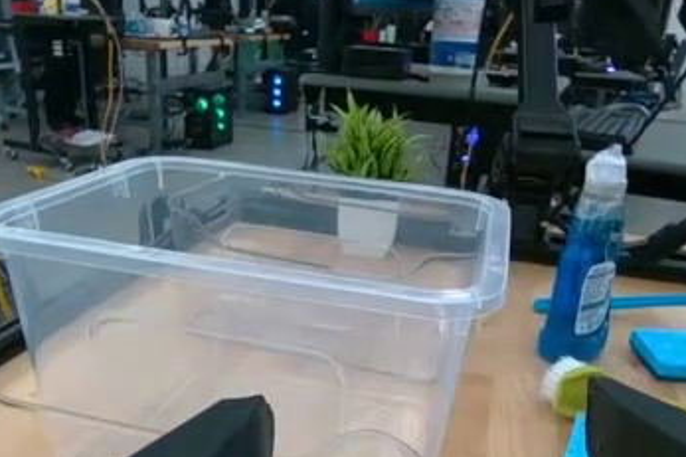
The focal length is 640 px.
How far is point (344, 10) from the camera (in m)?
1.167
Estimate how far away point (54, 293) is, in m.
0.300
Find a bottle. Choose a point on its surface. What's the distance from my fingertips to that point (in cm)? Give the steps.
Where the fingertips would meet: at (424, 403), depth: about 11.0 cm
Bottle: at (578, 323), depth: about 50.2 cm
Forward = object depth - fingertip depth = 50.2 - 11.0 = 39.2 cm
Right of the fingertips: about 15.7 cm
Down from the fingertips: about 0.6 cm
Distance = sqrt(forward^2 + right^2 + down^2) = sqrt(39.2^2 + 15.7^2 + 0.6^2) = 42.2 cm
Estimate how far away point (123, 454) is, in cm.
34.1
